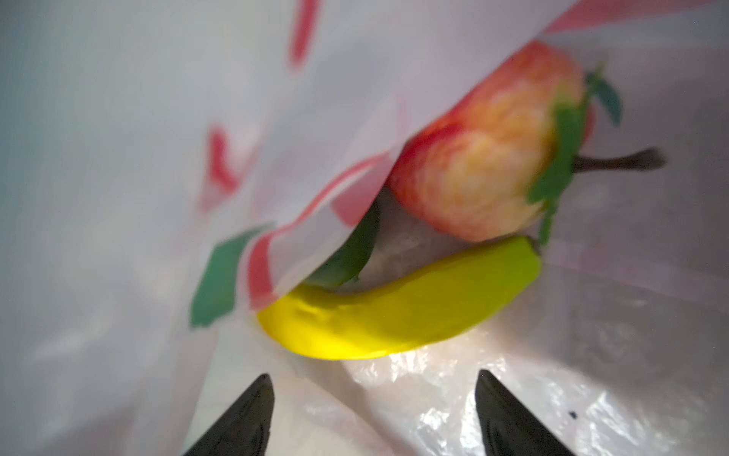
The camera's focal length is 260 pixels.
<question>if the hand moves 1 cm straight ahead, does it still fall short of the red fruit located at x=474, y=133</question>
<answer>yes</answer>
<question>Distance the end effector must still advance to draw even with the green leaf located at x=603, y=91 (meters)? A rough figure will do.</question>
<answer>0.04 m</answer>
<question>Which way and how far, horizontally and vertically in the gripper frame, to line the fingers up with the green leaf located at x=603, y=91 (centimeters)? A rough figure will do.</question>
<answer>right: 8 cm / up: 9 cm</answer>
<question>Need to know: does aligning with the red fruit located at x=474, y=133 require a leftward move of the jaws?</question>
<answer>no</answer>
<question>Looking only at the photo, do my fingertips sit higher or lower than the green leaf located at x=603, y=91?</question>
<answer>lower</answer>
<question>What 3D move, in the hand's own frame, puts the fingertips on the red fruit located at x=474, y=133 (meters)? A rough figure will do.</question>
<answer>right: 0.03 m / up: 0.08 m / forward: 0.02 m</answer>
